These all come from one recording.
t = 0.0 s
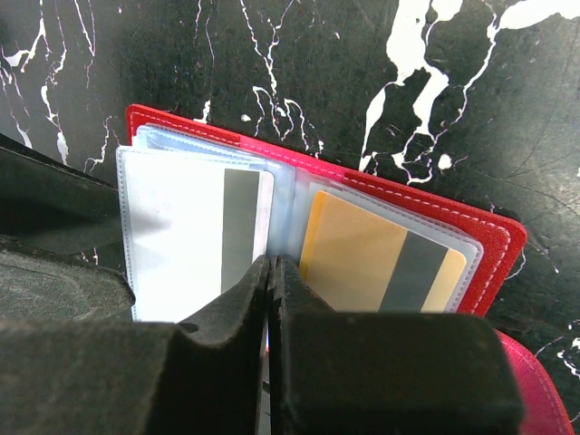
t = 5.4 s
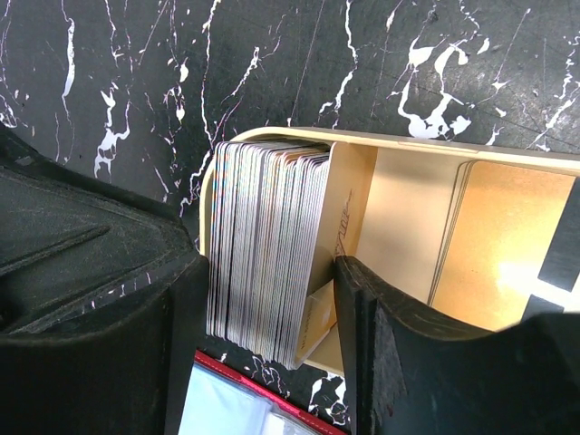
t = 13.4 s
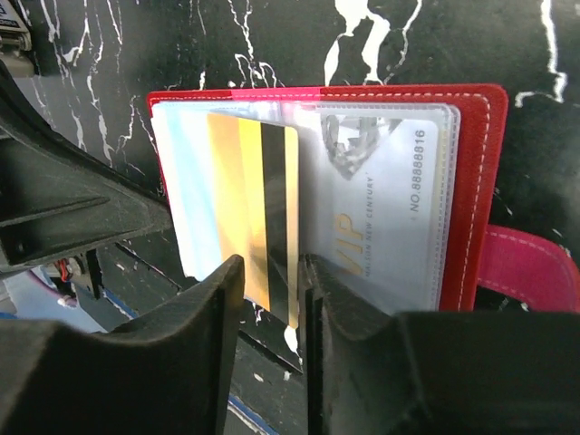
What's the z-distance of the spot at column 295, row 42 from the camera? 12.7 centimetres.
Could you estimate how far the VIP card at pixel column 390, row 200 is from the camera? 11.4 centimetres.
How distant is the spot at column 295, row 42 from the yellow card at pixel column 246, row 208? 6.8 centimetres.
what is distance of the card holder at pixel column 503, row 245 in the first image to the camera 10.9 centimetres.
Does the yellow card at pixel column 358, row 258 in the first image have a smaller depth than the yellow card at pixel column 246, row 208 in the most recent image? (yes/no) Yes.
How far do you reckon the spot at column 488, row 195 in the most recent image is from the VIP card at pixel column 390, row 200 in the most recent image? 2.8 centimetres.
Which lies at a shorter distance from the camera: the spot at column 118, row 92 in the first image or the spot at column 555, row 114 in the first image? The spot at column 555, row 114 in the first image.
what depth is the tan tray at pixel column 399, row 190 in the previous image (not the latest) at 16.3 centimetres.
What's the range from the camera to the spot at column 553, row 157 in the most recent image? 9.4 centimetres.
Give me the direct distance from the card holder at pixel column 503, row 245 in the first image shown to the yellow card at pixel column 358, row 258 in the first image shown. 4.5 centimetres.
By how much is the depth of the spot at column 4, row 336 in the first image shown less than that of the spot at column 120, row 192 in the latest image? 15.3 centimetres.
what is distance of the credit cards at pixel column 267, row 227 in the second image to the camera 13.1 centimetres.
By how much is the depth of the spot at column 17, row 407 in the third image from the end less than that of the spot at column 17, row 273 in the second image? 10.0 centimetres.
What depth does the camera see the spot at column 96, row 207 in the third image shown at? 18.3 centimetres.
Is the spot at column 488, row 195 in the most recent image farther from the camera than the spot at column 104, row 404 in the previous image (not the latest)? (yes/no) Yes.
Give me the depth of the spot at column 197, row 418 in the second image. 25.0 centimetres.
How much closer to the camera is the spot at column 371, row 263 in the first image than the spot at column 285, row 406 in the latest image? 9.7 centimetres.
